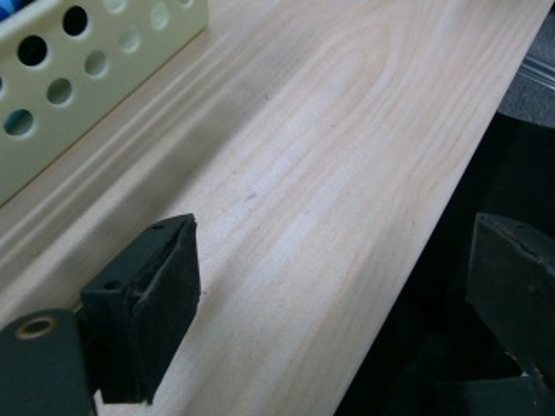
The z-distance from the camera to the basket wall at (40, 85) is 11.2cm.
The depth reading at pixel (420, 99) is 15.4cm.
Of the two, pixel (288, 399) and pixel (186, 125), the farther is pixel (186, 125).
